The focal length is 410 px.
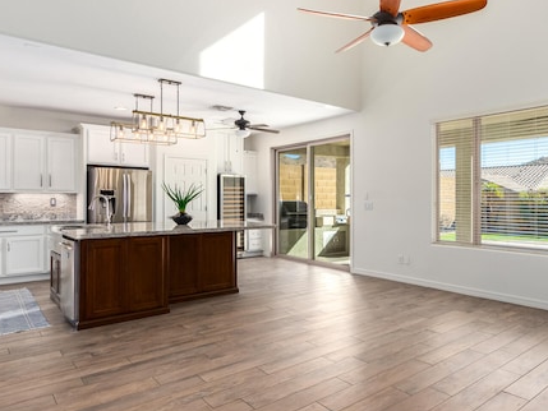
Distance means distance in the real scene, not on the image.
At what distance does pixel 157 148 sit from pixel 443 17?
17.3 feet

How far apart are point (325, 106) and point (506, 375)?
14.4 feet

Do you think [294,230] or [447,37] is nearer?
[447,37]

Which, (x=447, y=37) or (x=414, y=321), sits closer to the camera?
(x=414, y=321)

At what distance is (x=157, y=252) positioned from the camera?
451cm

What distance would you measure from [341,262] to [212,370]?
448 centimetres

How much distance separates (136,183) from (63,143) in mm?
1198

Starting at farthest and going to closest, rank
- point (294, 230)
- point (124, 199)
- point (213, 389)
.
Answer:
point (294, 230), point (124, 199), point (213, 389)

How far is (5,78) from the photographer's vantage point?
496 cm

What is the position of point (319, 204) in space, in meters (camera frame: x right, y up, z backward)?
(0.88, 0.02, -7.54)

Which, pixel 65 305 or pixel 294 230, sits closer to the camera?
pixel 65 305

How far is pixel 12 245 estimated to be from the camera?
244 inches

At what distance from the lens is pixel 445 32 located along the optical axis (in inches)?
197

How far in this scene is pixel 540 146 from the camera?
168 inches

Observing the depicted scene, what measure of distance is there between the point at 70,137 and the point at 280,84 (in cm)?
356

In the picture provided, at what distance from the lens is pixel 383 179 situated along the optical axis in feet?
19.7

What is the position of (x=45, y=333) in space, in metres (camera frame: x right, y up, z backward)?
(-2.04, -1.15, -3.97)

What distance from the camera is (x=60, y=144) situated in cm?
660

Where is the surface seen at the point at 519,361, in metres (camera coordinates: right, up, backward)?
(1.82, -1.16, -2.90)

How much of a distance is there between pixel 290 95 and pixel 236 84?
2.79 ft

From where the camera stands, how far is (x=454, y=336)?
3481 millimetres

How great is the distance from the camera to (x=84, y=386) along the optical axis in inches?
111

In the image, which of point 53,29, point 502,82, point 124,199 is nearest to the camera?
point 53,29
